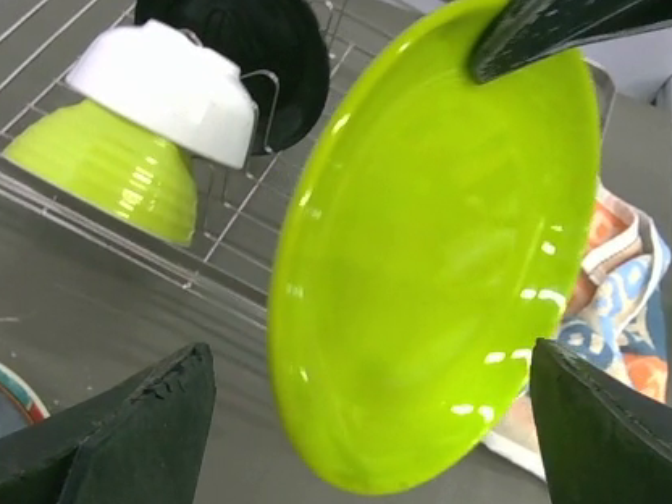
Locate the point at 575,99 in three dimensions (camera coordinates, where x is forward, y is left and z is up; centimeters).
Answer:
(20.4, -7.8, 5.0)

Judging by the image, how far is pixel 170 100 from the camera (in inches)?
13.39

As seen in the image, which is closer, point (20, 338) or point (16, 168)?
point (16, 168)

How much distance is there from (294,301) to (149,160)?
212mm

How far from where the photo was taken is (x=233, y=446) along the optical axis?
0.405m

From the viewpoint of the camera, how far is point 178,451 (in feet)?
0.404

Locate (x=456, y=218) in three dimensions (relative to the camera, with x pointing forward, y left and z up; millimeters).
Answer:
(204, -39, 11)

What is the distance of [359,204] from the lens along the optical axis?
0.171 meters

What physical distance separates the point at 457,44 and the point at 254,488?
0.320 meters

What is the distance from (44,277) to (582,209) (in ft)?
1.167

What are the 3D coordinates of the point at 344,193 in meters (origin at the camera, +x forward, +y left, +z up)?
(0.164, -0.002, 0.015)

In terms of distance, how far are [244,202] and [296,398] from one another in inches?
13.81

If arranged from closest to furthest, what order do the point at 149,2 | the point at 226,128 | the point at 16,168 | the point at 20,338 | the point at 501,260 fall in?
the point at 501,260, the point at 16,168, the point at 226,128, the point at 20,338, the point at 149,2

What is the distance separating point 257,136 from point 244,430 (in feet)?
0.700

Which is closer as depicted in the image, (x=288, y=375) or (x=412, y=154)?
(x=288, y=375)

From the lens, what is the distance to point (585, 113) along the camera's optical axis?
208mm

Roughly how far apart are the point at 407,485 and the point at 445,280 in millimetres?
67

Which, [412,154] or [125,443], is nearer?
[125,443]

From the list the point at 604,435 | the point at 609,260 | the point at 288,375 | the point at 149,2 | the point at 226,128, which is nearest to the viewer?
the point at 604,435

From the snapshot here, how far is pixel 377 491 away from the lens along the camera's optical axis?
0.185m

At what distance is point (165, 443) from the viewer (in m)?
0.116

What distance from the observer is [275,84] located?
1.460 feet

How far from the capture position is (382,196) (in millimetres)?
178
